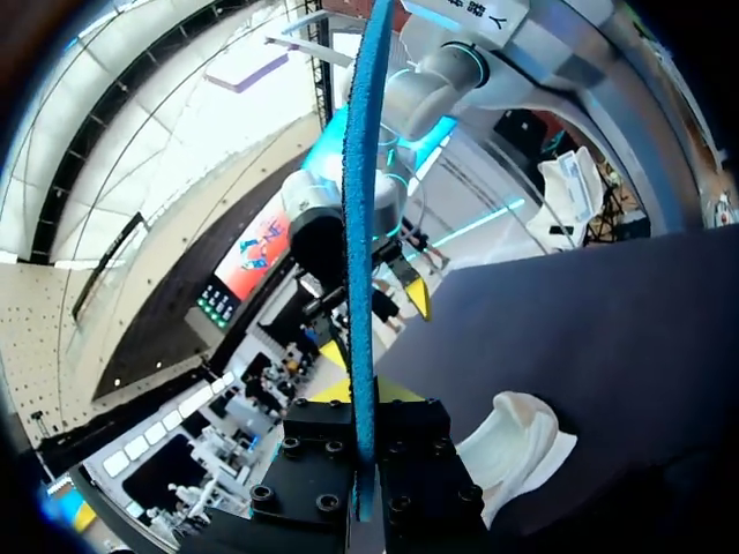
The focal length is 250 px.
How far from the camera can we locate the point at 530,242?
1.987m

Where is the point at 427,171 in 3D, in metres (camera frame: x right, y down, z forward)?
(1.020, -1.883, 3.742)

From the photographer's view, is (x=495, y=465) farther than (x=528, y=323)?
No

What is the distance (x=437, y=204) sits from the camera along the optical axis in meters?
4.332

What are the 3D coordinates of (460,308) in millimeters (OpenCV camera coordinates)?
(283, 79, 706)

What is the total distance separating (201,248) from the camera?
5.173m

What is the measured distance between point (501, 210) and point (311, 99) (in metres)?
4.797

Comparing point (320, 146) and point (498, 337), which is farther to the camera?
point (320, 146)

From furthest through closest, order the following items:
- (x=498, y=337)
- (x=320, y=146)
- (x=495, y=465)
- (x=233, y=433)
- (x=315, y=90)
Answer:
1. (x=233, y=433)
2. (x=315, y=90)
3. (x=320, y=146)
4. (x=498, y=337)
5. (x=495, y=465)

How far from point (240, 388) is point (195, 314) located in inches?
101.91

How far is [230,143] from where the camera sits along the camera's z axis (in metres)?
4.071

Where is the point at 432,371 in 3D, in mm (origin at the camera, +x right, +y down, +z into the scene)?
(166, 226, 583)

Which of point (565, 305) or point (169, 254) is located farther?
point (169, 254)

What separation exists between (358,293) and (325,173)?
1.554 m

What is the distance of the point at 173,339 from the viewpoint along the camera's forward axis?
5.543 m

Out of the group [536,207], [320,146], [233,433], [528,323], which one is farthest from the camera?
[233,433]

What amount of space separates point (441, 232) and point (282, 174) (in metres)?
4.371

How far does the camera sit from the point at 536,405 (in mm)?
173

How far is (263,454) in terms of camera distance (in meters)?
4.579

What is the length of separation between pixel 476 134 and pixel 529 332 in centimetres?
168.0

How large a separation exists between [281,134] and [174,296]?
504.1 cm

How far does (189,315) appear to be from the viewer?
5.996 metres

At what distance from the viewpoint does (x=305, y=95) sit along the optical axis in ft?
13.805
